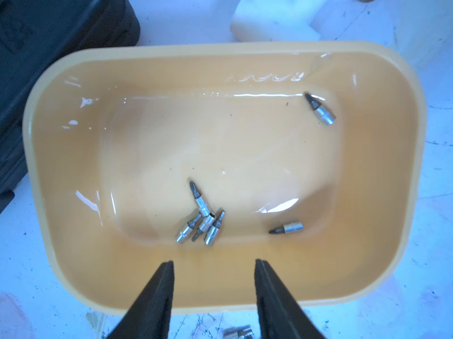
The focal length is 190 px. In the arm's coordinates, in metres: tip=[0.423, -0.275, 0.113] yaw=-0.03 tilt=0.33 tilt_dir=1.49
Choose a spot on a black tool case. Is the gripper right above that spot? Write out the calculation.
Black tool case: at (7, 38)
Where the gripper would land: (212, 205)
Gap right in the image: about -0.113 m
Gap up in the image: about 0.115 m
Image right, in the arm's axes = (cos(yaw), sin(yaw)) = (cos(-0.03), sin(-0.03)) = (1.000, -0.030)
Image up, in the arm's axes = (-sin(yaw), cos(yaw)) = (0.030, 1.000)
Move = gap right * image right + gap up * image up = -0.113 * (1.000, -0.030) + 0.115 * (0.030, 1.000) = (-0.110, 0.118) m
Target = tip + move = (0.423, -0.275) + (-0.110, 0.118) = (0.313, -0.157) m
Length of the move = sqrt((-0.110)^2 + 0.118^2) = 0.161 m
Lined up (within 0.02 m)? 0.161 >= 0.02, so no
